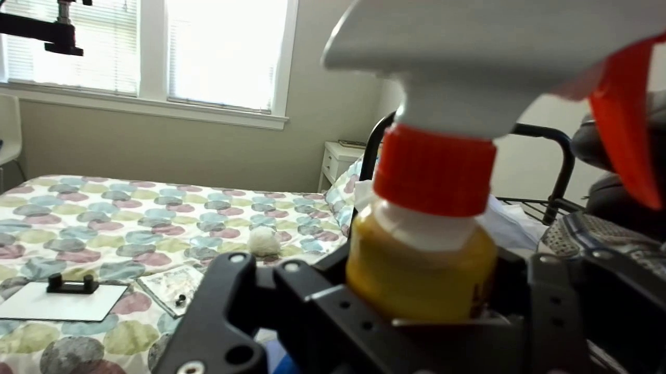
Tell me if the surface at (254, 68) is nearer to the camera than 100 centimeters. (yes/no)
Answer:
no
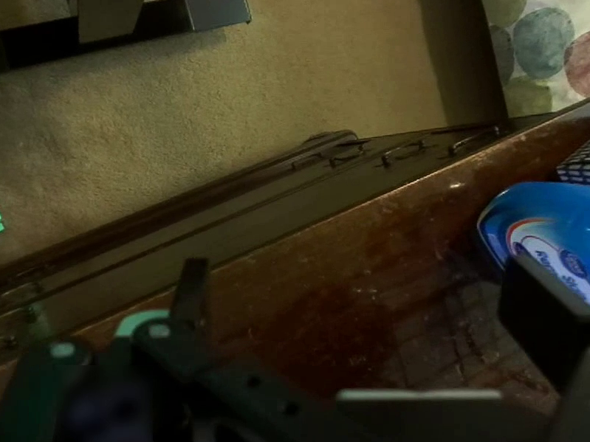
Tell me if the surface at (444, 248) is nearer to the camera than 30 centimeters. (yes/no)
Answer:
no
